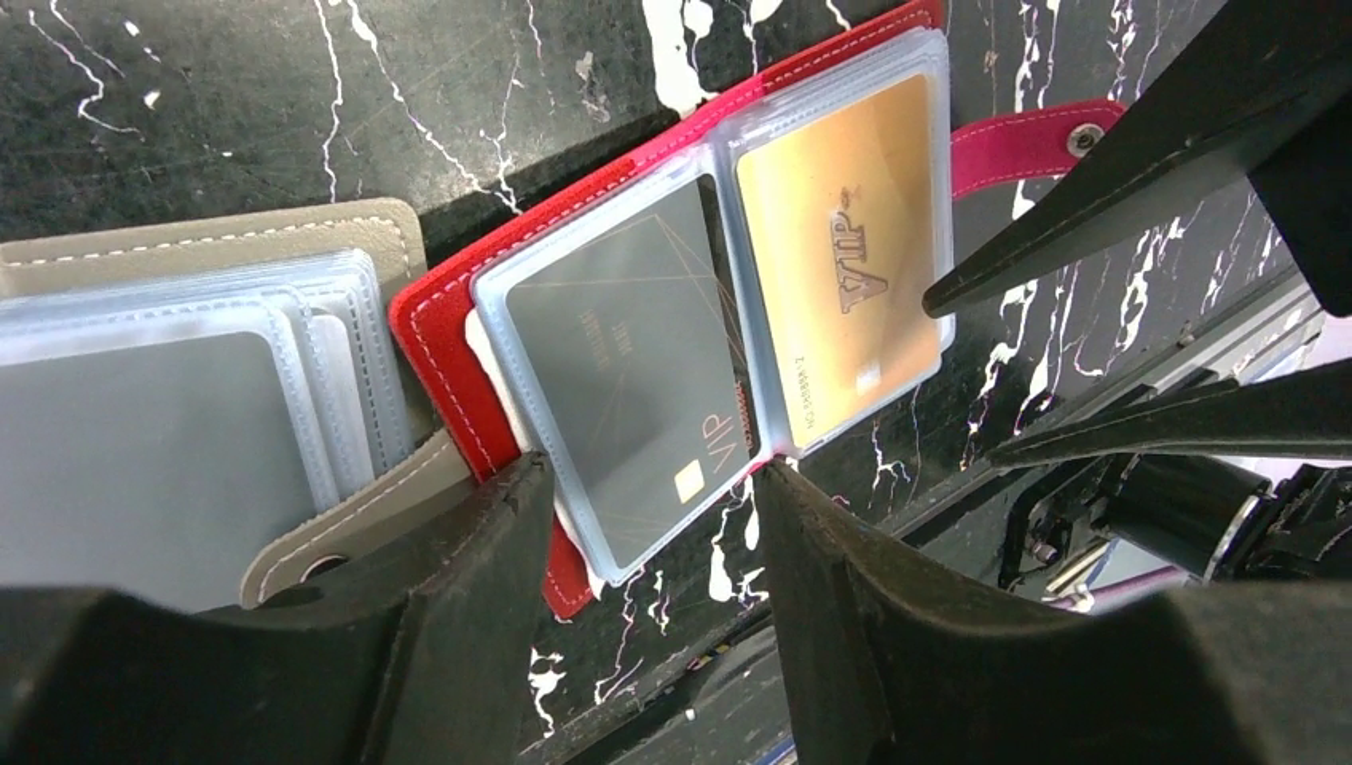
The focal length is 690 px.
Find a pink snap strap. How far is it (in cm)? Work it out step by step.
Pixel: (1027, 134)
Edge pixels: (1028, 111), (1045, 177)
Size in the image = √((1045 - 1028)² + (177 - 111)²) = 68 px
Physical size ≈ 2.0 cm
Distance = focal length · physical size / size in the image = 690 · 2.0 / 68 = 20.3 cm
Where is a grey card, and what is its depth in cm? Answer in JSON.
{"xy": [630, 359], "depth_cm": 15.0}
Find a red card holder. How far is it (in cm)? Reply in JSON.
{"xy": [434, 313], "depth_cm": 12.0}
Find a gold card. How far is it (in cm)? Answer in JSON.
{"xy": [837, 257], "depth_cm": 16.9}
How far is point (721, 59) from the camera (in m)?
0.153
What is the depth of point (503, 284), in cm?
12.4
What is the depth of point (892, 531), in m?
0.281
